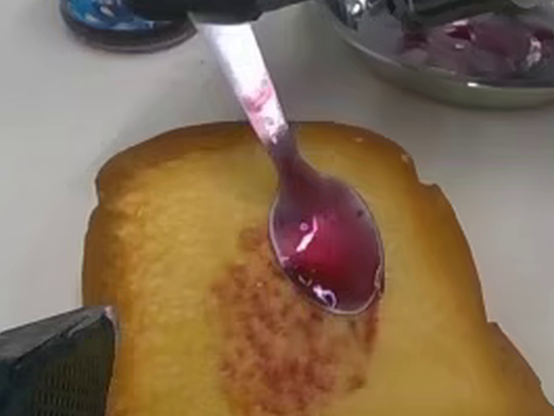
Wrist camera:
Input: Depth of the spot at pixel [155, 402] from the viewer? Tell me briefly.
Output: It's 18.4 cm away.
Input: Is the steel dish located at [523, 47] at a shallower depth than the spot at pixel [262, 339]?
Output: nope
Input: Tell me the distance from the viewpoint to the spot at pixel [402, 348]. Tell me briefly.
Output: Close to 19.6 cm.
